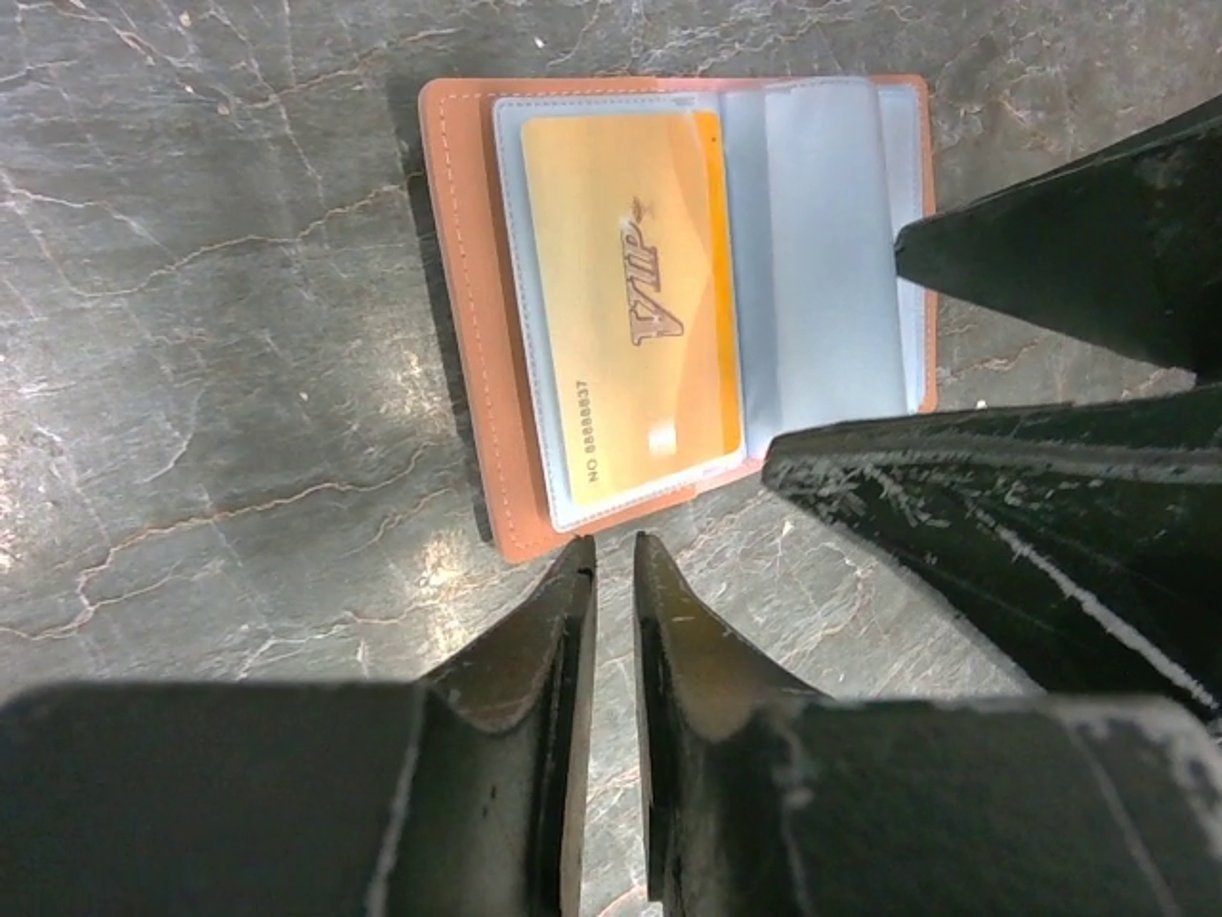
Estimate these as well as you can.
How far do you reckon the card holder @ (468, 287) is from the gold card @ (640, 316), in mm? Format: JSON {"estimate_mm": 42}
